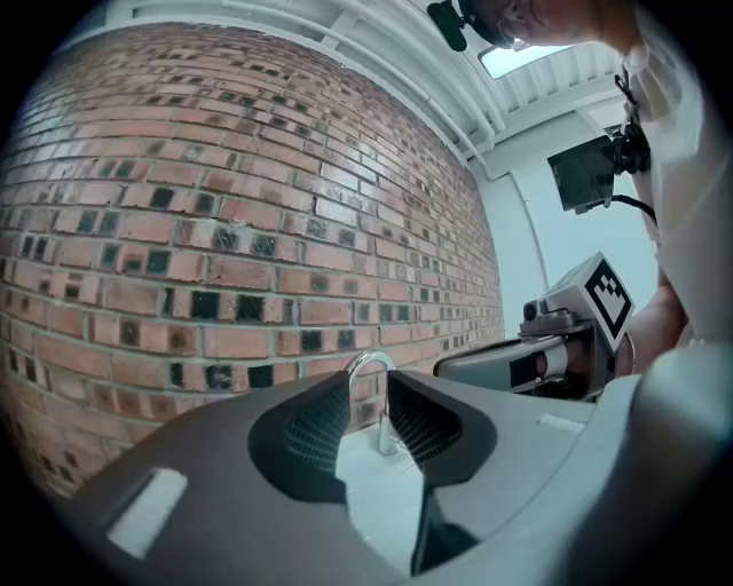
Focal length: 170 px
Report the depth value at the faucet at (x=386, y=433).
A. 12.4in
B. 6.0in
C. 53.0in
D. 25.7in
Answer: A
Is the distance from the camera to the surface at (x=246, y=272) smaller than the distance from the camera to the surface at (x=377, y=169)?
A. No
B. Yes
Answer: B
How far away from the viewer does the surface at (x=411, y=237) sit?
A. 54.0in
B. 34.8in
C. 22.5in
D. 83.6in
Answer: C
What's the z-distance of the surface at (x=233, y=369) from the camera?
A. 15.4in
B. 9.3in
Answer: B
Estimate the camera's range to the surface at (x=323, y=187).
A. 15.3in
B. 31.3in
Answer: A
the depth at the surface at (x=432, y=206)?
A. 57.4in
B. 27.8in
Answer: B
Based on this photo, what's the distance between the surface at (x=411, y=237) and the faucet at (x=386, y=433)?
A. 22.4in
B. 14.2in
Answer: A
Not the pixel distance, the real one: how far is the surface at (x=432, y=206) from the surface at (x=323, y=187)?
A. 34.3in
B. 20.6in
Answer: B
